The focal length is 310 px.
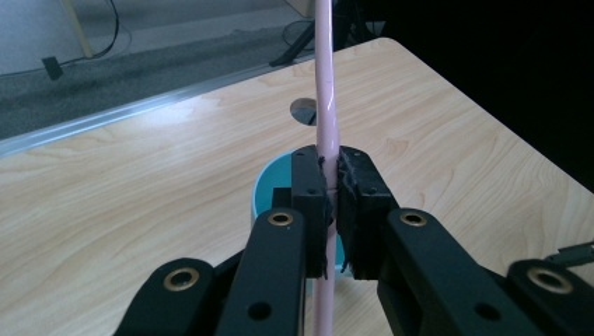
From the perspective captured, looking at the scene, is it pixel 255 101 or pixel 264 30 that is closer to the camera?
pixel 255 101

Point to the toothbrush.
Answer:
[325, 91]

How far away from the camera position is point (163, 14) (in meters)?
1.426

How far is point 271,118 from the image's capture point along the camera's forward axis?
1.216 ft

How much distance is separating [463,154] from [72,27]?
1.393m

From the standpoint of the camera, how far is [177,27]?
1.464 metres

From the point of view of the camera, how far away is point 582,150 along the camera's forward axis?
0.936m

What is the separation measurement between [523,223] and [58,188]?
0.491 meters

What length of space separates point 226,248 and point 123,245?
0.083 metres

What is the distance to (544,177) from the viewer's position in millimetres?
412

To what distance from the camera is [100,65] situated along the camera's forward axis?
47.58 inches

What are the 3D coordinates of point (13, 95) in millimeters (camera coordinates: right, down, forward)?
(-977, -250, 1040)

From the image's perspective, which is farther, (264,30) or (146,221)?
(264,30)

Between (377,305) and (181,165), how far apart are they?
0.747 feet

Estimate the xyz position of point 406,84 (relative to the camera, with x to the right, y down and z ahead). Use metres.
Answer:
(0.172, -0.131, 0.475)

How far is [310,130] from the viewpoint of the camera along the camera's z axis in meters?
0.373

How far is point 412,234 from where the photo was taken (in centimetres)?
6.8

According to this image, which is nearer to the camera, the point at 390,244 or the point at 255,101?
the point at 390,244
